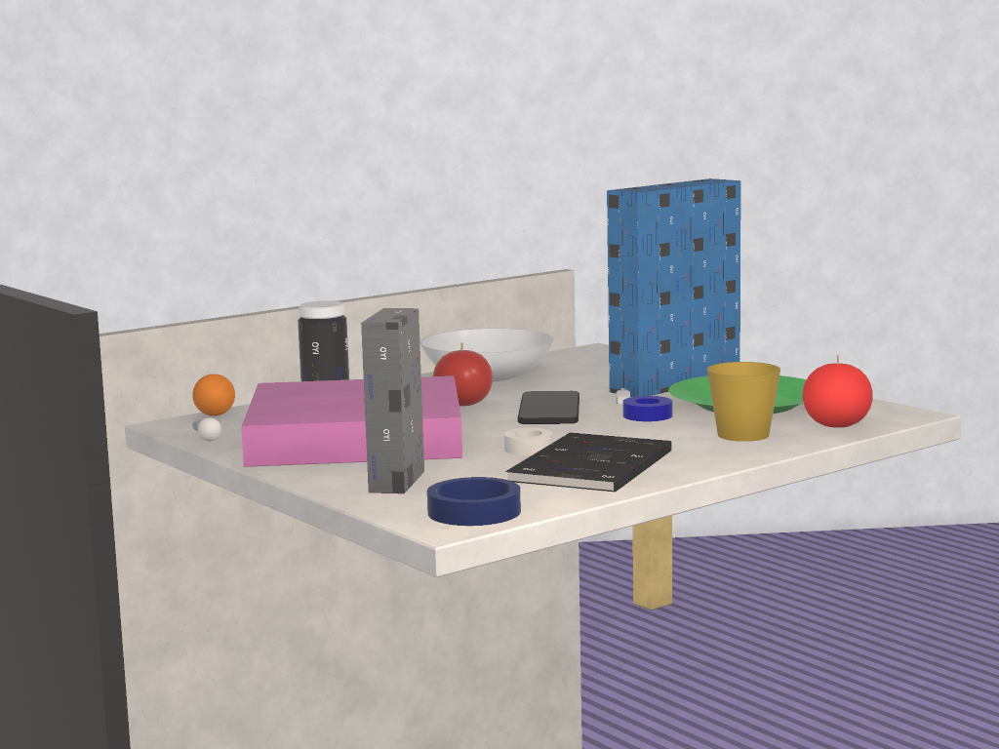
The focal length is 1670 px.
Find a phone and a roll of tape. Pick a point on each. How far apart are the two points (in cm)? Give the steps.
Phone: at (549, 408), depth ≈ 210.1 cm
Roll of tape: at (647, 408), depth ≈ 204.8 cm
Difference in the image plane ≈ 11.8 cm
Depth difference = 210.1 − 204.8 = 5.3 cm
Total distance = √(difference in the image plane² + depth difference²) = √(11.8² + 5.3²) = 12.9 cm
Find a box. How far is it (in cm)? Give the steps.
Pixel: (392, 400)
Edge pixels: (389, 308), (396, 492)
Apparent size = √((396 − 389)² + (492 − 308)²) = 184 px
Physical size ≈ 19.6 cm
Depth = focal length × physical size / apparent size = 1670 × 19.6 / 184 = 177.9 cm
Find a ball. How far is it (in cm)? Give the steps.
Pixel: (214, 394)
Edge pixels: (199, 381), (227, 409)
Apparent size = √((227 − 199)² + (409 − 381)²) = 40 px
Physical size ≈ 5.1 cm
Depth = focal length × physical size / apparent size = 1670 × 5.1 / 40 = 212.9 cm
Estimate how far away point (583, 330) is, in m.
4.413
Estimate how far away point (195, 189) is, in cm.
426.3
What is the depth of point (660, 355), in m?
2.194
